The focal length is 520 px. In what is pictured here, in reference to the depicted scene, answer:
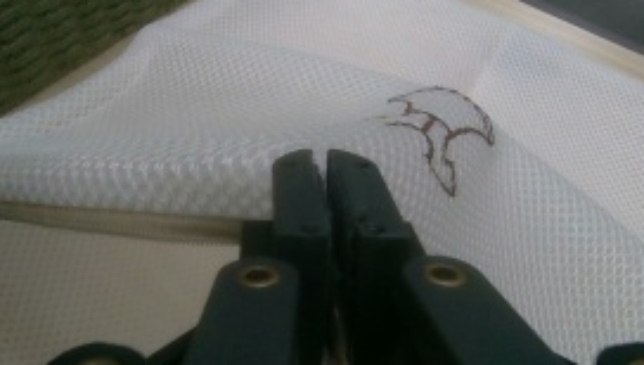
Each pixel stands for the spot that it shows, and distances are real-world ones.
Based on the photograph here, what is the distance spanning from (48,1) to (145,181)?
19.7cm

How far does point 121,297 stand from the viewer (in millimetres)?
224

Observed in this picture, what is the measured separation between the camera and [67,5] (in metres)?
0.282

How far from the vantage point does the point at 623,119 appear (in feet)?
1.122

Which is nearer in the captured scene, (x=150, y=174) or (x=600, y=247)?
(x=150, y=174)

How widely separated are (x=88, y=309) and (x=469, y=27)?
0.313 metres

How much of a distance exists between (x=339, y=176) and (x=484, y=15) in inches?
13.29

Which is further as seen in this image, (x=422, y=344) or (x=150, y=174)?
(x=150, y=174)

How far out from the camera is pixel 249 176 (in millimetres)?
131

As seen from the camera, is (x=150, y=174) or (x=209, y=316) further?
(x=150, y=174)

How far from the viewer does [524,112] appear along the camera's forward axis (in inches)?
13.41

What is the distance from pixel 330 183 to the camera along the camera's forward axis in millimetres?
102

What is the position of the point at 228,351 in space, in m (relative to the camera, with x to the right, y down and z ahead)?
(-0.011, 0.019, 0.057)

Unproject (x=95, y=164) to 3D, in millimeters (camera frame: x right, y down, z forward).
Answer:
(-66, -5, 143)

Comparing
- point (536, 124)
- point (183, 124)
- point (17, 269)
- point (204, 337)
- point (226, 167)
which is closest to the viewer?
point (204, 337)

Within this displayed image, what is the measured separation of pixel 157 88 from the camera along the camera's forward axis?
291mm

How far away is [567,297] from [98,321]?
0.665 ft

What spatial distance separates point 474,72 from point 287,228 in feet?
1.005

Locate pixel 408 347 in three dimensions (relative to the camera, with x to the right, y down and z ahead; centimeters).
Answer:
(1.1, 2.2, 7.1)

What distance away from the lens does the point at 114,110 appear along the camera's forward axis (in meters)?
0.275

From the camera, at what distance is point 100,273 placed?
0.228m

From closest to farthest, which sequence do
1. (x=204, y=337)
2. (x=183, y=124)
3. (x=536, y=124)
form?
(x=204, y=337)
(x=183, y=124)
(x=536, y=124)

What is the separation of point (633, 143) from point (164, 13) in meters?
0.316
